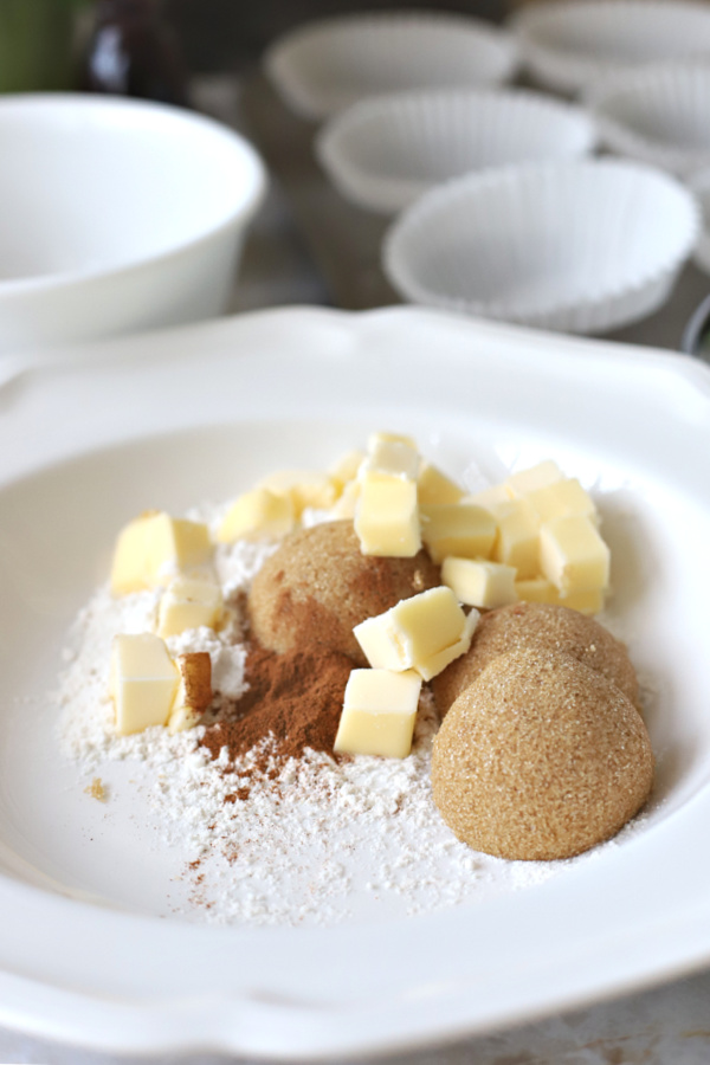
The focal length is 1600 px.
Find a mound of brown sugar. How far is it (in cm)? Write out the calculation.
Pixel: (541, 759)
Edges: (434, 789), (645, 728)
Apparent size = sqrt((645 - 434)^2 + (789 - 728)^2) = 220 px
Real size ≈ 3.5 cm
Depth = focal length * real size / apparent size = 1600 * 3.5 / 220 = 25.5 cm
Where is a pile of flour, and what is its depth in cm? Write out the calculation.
Pixel: (282, 817)
Edges: (69, 660), (466, 902)
Apparent size = sqrt((466 - 69)^2 + (902 - 660)^2) = 465 px
Real size ≈ 7.8 cm
Depth = focal length * real size / apparent size = 1600 * 7.8 / 465 = 26.8 cm
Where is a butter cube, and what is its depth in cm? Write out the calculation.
Pixel: (418, 633)
Edges: (362, 647), (477, 618)
Apparent size = sqrt((477 - 362)^2 + (647 - 618)^2) = 119 px
Real size ≈ 2.1 cm
Depth = focal length * real size / apparent size = 1600 * 2.1 / 119 = 28.2 cm
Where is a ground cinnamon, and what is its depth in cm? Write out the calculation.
Pixel: (284, 704)
Edges: (206, 747), (352, 665)
Apparent size = sqrt((352 - 206)^2 + (747 - 665)^2) = 167 px
Real size ≈ 3.0 cm
Depth = focal length * real size / apparent size = 1600 * 3.0 / 167 = 28.7 cm
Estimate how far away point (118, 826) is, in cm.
27.2
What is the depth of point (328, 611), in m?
0.293
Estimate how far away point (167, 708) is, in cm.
28.7
